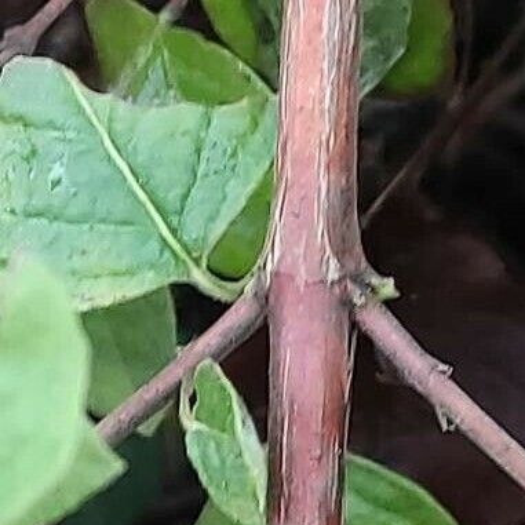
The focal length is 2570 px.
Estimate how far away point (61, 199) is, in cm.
26.9
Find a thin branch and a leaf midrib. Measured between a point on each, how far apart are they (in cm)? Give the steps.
Thin branch: pixel (185, 365), depth ~ 25.8 cm
Leaf midrib: pixel (141, 192), depth ~ 27.4 cm
Offset across the image ~ 1.9 cm
Depth offset = 27.4 - 25.8 = 1.6 cm
Total distance = sqrt(offset across the image**2 + depth offset**2) = sqrt(1.9**2 + 1.6**2) = 2.5 cm
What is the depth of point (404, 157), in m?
0.374
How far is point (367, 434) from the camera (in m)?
0.342
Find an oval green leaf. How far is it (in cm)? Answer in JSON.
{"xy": [128, 349], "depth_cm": 29.0}
